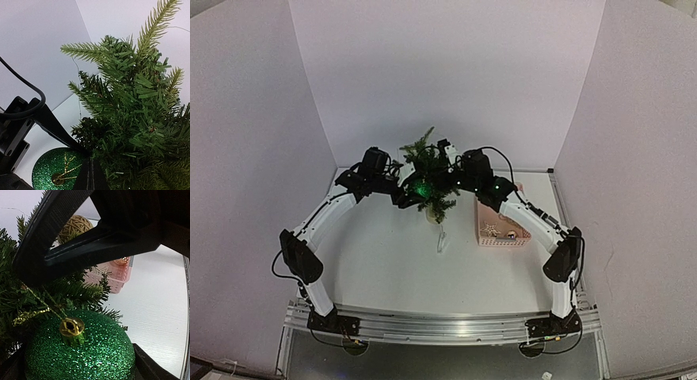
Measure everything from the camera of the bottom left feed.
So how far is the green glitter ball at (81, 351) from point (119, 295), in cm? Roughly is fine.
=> 39
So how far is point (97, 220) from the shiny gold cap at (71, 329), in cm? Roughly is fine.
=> 71
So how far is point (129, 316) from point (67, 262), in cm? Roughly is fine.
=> 38
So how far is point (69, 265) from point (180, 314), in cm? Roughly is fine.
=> 48
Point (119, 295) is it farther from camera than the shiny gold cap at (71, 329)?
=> yes
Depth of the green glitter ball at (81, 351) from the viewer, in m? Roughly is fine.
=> 0.06
